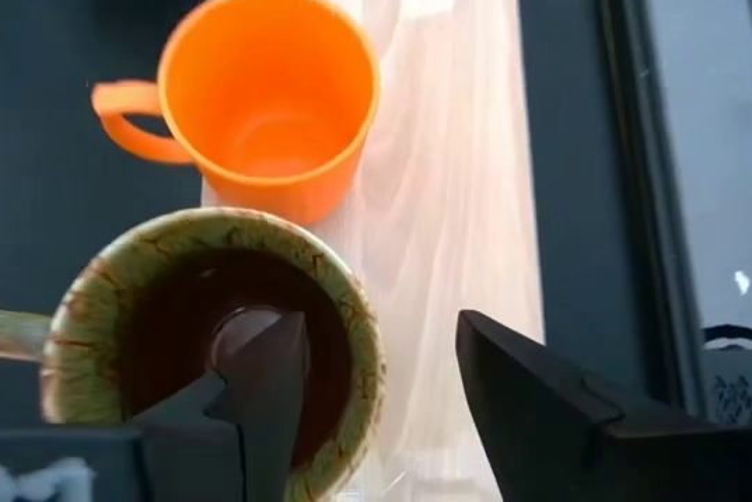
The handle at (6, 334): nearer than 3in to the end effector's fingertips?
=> no
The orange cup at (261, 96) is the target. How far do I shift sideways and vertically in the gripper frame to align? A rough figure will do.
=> 5cm to the left, 5cm up
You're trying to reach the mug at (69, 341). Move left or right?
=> left
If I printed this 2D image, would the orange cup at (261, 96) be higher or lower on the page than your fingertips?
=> higher
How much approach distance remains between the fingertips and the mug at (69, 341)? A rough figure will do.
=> ~2cm
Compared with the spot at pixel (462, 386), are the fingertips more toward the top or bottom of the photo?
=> top
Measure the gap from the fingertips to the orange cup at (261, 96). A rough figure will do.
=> ~19cm
